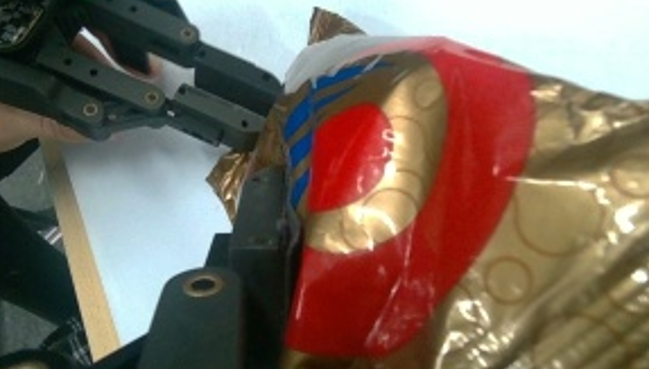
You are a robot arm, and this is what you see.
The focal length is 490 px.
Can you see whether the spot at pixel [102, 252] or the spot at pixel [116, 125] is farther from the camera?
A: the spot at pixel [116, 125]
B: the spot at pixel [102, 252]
B: the spot at pixel [102, 252]
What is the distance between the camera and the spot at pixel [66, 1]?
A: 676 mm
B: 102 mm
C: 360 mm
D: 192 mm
D: 192 mm
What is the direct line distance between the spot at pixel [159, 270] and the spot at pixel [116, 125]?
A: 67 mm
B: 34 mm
A: 67 mm
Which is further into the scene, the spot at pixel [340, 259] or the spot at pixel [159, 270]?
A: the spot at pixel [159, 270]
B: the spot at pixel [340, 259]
A: the spot at pixel [159, 270]
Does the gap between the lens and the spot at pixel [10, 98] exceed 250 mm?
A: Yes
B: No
B: No
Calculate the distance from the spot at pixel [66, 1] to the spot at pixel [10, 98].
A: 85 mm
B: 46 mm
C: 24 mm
B: 46 mm
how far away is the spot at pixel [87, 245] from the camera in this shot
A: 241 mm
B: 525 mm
A: 241 mm
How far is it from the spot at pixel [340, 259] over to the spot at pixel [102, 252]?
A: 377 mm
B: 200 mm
B: 200 mm
